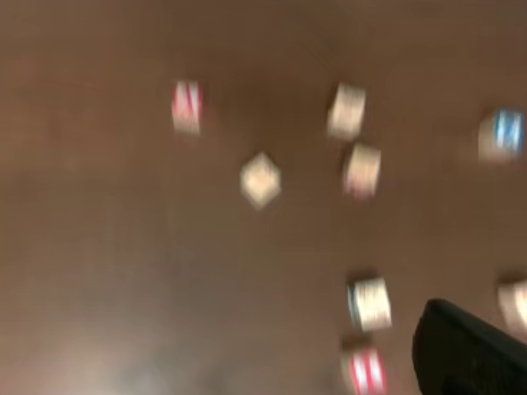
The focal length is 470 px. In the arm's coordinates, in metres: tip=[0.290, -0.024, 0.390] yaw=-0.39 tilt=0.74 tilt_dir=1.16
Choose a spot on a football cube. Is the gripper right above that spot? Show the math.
Football cube: pixel (363, 165)
Going straight down, the gripper lands at: (188, 297)
Offset right in the picture ≈ 0.187 m
Offset up in the picture ≈ 0.139 m
Picture right, in the arm's axes = (cos(yaw), sin(yaw)) = (cos(-0.39), sin(-0.39)) = (0.925, -0.380)
Picture up, in the arm's axes = (-sin(yaw), cos(yaw)) = (0.380, 0.925)
Move = offset right × picture right + offset up × picture up = 0.187 × (0.925, -0.380) + 0.139 × (0.380, 0.925) = (0.226, 0.058) m
Goal = tip + move = (0.290, -0.024) + (0.226, 0.058) = (0.516, 0.034) m
Distance to move = √(0.226² + 0.058²) = 0.233 m
Lined up (within 0.02 m)? 0.233 ≥ 0.02, so no
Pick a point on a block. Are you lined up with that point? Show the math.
Block: pixel (370, 301)
Going straight down, the gripper lands at: (188, 297)
Offset right in the picture ≈ 0.176 m
Offset up in the picture ≈ -0.002 m
Picture right, in the arm's axes = (cos(yaw), sin(yaw)) = (cos(-0.39), sin(-0.39)) = (0.925, -0.380)
Picture up, in the arm's axes = (-sin(yaw), cos(yaw)) = (0.380, 0.925)
Move = offset right × picture right + offset up × picture up = 0.176 × (0.925, -0.380) + (-0.002) × (0.380, 0.925) = (0.162, -0.069) m
Goal = tip + move = (0.290, -0.024) + (0.162, -0.069) = (0.452, -0.093) m
Distance to move = √(0.162² + (-0.069)²) = 0.176 m
Lined up (within 0.02 m)? 0.176 ≥ 0.02, so no
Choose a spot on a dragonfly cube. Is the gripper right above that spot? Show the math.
Dragonfly cube: pixel (188, 98)
Going straight down, the gripper lands at: (188, 297)
Offset right in the picture ≈ -0.003 m
Offset up in the picture ≈ 0.209 m
Picture right, in the arm's axes = (cos(yaw), sin(yaw)) = (cos(-0.39), sin(-0.39)) = (0.925, -0.380)
Picture up, in the arm's axes = (-sin(yaw), cos(yaw)) = (0.380, 0.925)
Move = offset right × picture right + offset up × picture up = -0.003 × (0.925, -0.380) + 0.209 × (0.380, 0.925) = (0.077, 0.194) m
Goal = tip + move = (0.290, -0.024) + (0.077, 0.194) = (0.367, 0.170) m
Distance to move = √(0.077² + 0.194²) = 0.209 m
Lined up (within 0.02 m)? 0.209 ≥ 0.02, so no
